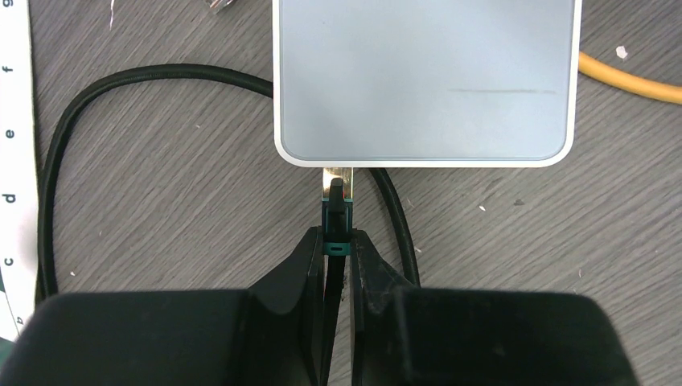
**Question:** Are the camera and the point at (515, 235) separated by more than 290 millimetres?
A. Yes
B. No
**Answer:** B.

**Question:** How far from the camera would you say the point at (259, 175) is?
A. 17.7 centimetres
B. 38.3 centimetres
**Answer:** A.

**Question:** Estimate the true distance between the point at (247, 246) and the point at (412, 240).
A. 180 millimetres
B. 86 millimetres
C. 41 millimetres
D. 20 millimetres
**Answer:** B.

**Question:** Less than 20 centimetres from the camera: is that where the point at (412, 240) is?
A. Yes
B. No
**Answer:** A.

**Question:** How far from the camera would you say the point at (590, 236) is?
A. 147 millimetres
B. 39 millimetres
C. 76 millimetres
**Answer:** A.

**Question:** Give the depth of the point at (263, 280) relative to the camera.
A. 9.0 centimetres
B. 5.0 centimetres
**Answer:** A.

